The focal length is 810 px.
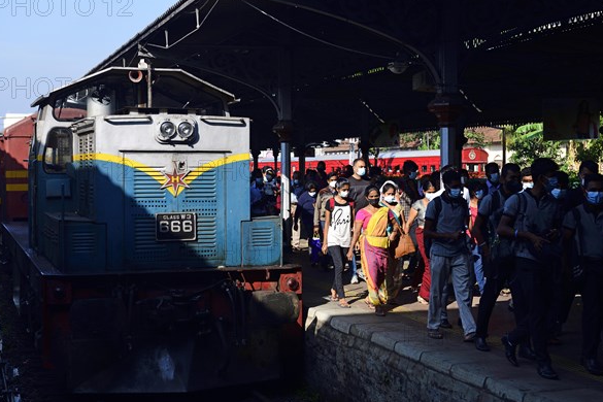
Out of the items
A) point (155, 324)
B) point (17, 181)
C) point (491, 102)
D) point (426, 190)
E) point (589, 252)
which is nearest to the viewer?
point (589, 252)

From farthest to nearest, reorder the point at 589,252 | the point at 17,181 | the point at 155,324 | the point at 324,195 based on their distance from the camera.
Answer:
the point at 17,181 → the point at 324,195 → the point at 155,324 → the point at 589,252

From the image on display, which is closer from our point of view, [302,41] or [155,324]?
[155,324]

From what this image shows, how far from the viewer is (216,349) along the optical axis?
8361 millimetres

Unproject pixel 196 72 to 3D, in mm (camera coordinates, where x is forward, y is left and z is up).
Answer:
(19656, 2552, 3115)

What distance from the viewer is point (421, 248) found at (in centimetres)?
1035

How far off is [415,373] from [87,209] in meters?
4.13

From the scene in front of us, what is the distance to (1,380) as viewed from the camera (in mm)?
9166

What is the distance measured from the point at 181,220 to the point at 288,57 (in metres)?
8.84

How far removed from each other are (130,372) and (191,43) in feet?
30.5

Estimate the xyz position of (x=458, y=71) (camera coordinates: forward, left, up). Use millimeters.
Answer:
(11495, -2222, 1834)

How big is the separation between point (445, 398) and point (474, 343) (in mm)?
1196

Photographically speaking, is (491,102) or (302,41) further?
(491,102)

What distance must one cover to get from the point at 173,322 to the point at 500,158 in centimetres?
5713

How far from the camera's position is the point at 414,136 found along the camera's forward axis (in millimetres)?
78707

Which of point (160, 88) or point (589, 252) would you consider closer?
point (589, 252)

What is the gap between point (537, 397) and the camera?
5692mm

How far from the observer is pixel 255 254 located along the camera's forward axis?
895cm

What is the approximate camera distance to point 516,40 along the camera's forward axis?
1340 centimetres

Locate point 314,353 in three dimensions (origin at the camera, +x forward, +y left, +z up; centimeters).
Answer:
(930, -15, -174)

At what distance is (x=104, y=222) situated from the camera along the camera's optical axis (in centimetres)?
859

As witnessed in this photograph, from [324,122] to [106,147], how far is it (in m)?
21.6

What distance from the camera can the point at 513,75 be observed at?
17586 millimetres
